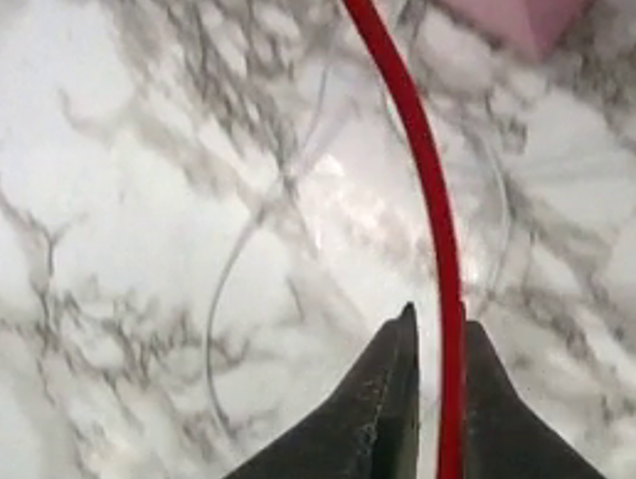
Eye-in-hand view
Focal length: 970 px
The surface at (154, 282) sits 391mm from the camera.
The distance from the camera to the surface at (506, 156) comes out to 359mm.
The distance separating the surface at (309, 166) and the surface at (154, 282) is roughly 75mm.
